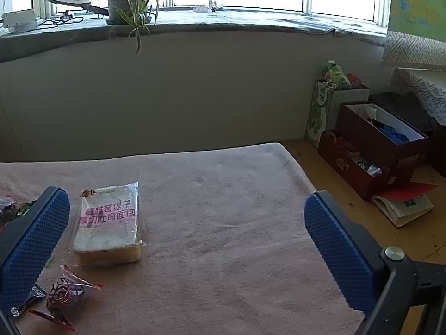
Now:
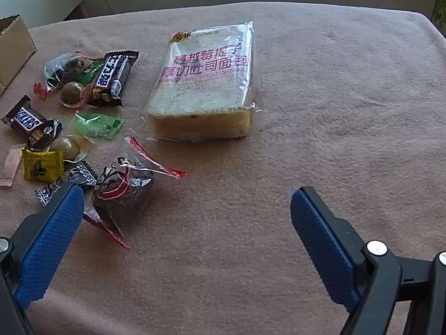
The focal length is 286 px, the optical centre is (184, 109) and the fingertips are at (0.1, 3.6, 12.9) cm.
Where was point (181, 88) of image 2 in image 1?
[93, 232]
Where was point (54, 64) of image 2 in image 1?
out of view
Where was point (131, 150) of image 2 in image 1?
[66, 273]
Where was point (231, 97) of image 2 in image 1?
[126, 237]
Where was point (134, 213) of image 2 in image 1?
[75, 312]
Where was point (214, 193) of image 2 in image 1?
[123, 296]
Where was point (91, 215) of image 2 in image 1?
[47, 314]
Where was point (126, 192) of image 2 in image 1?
[69, 299]
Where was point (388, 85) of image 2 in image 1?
[241, 211]
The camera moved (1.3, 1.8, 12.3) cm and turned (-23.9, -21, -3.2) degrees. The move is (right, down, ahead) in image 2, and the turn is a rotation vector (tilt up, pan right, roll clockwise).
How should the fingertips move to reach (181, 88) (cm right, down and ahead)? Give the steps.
Same point in image 1: (93, 232)
Lens distortion: too large to triangulate
Estimated depth ≈ 22.6 cm
Right of the camera = (x - centre x) × depth / focal length = (181 - 184) × 22.6 / 286 = -0.2 cm
Down from the camera = (y - centre y) × depth / focal length = (88 - 109) × 22.6 / 286 = -1.7 cm
Offset = (right, down, depth) - fingertips = (-0.2, -1.7, 22.6) - (0.1, 3.6, 12.9) = (-0.3, -5.3, 9.7) cm
Would closing now pinch that exact spot? no
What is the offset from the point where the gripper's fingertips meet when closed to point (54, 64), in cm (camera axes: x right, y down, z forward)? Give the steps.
Same point in image 1: out of view, so can't triangulate
Estimated depth ≈ 29.3 cm
Right of the camera ≈ -14.5 cm
Down from the camera ≈ -5.1 cm
Offset = (right, down, depth) - fingertips = (-14.5, -5.1, 29.3) - (0.1, 3.6, 12.9) = (-14.6, -8.7, 16.4) cm
Would closing now pinch that exact spot? no
